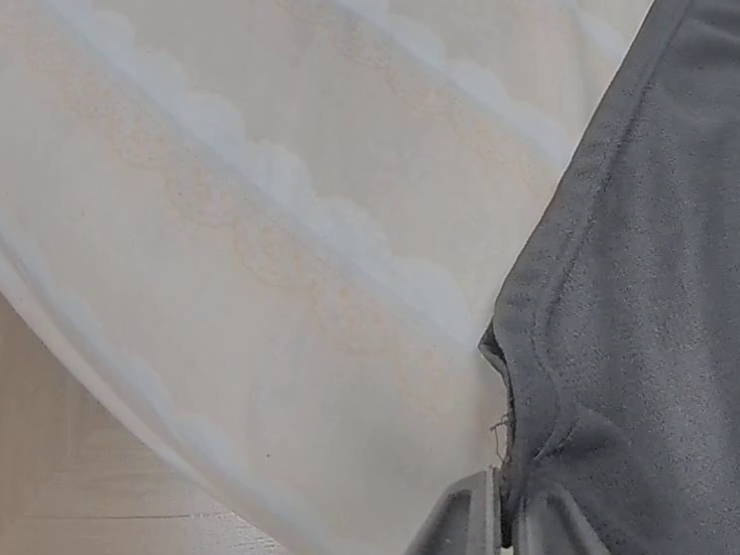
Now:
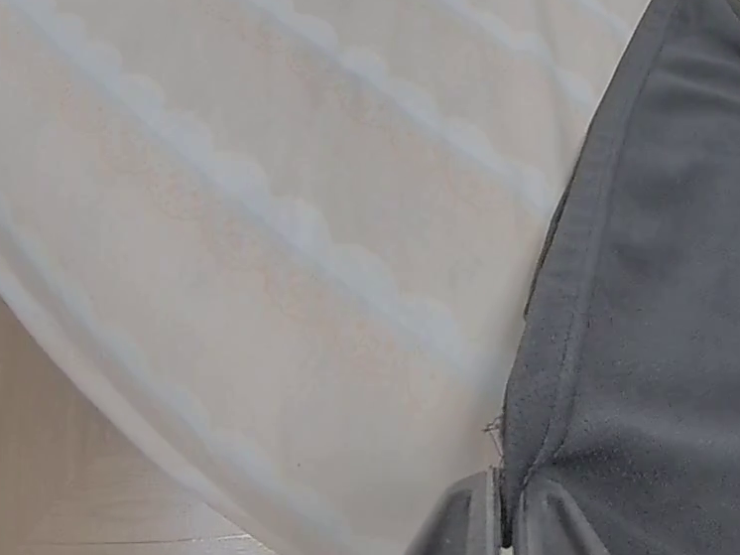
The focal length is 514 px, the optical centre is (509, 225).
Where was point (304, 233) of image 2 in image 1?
[283, 184]
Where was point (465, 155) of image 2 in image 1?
[474, 100]
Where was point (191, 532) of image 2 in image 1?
[191, 507]
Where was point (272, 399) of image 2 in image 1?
[239, 377]
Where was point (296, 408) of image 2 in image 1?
[266, 388]
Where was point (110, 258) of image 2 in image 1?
[67, 212]
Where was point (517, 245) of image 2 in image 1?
[532, 203]
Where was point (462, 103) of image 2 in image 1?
[472, 44]
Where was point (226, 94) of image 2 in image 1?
[204, 31]
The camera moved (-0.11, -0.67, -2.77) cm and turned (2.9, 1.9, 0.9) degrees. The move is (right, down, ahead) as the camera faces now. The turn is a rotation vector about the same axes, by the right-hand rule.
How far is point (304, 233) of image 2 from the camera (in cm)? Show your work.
Match in image 1: (283, 184)
Lens distortion: too large to triangulate
Depth by eye ≈ 17.3 cm
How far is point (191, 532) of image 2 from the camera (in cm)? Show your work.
Match in image 1: (191, 507)
Lens distortion: too large to triangulate
Depth by eye ≈ 41.6 cm
